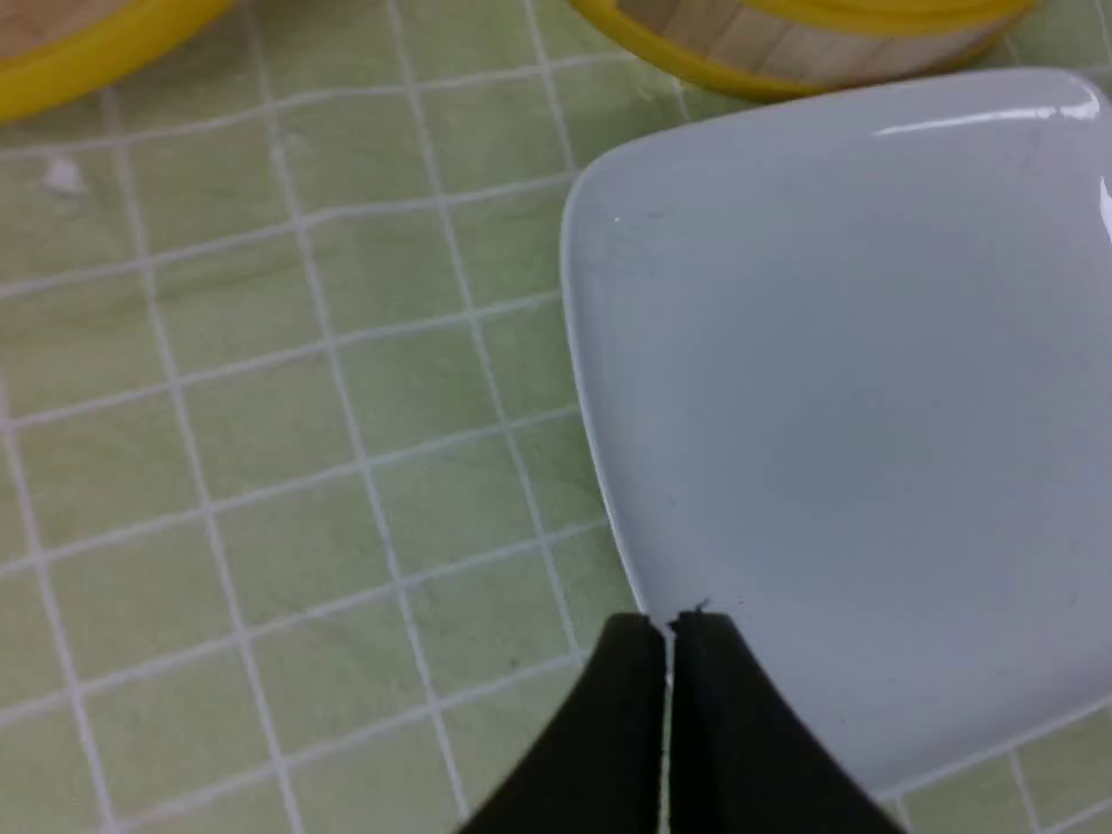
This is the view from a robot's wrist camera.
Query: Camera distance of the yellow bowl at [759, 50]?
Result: Roughly 365 mm.
